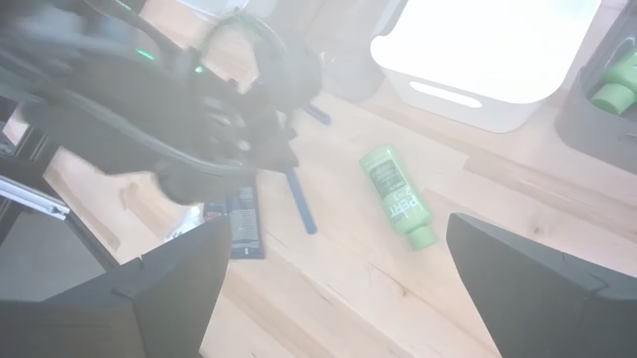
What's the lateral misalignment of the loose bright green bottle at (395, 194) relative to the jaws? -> Right: 5.8 cm
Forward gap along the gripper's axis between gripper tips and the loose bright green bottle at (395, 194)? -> 16.7 cm
